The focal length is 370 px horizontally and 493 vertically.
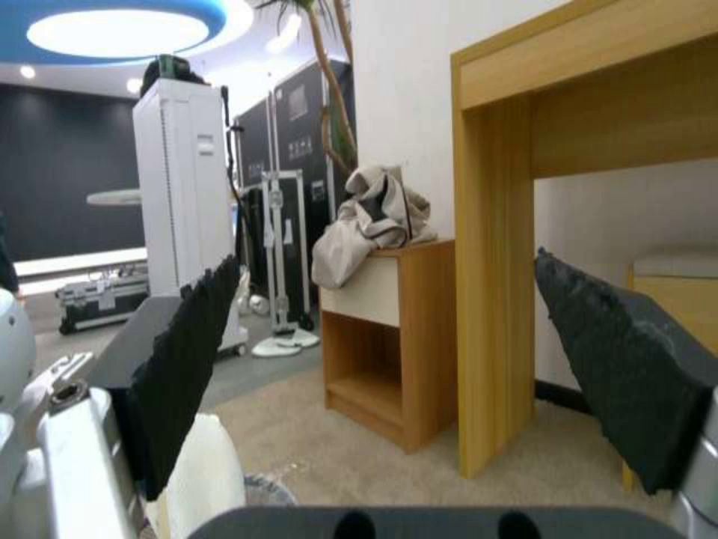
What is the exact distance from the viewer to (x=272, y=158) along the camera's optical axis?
3.100m

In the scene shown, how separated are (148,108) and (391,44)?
1202 mm

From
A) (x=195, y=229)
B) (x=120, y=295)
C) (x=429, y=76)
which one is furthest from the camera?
(x=120, y=295)

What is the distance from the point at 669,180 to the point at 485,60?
0.576 m

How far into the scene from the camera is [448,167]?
147.4cm

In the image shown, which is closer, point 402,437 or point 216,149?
point 402,437

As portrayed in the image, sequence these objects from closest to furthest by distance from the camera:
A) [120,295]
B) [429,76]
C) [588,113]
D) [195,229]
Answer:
[588,113], [429,76], [195,229], [120,295]

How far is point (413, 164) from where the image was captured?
63.14 inches

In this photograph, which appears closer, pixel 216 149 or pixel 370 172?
pixel 370 172

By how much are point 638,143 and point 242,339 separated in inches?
68.93

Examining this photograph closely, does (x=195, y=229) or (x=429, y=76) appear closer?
(x=429, y=76)

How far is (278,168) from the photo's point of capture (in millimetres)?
3042

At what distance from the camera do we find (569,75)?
700 mm

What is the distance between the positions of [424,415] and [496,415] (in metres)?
0.199

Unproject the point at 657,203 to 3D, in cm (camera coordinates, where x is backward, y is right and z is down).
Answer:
(-97.8, 80.9, -13.7)

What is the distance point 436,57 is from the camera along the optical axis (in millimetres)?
1468

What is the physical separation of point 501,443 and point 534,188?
2.085ft

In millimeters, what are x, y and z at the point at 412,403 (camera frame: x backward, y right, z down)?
(-1023, 150, 279)

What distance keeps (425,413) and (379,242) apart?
397 millimetres

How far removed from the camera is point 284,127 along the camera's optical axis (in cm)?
292.8

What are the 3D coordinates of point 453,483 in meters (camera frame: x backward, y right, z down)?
(-0.908, 0.237, 0.397)

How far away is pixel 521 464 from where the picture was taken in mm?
946

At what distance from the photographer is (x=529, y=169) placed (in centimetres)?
110.0
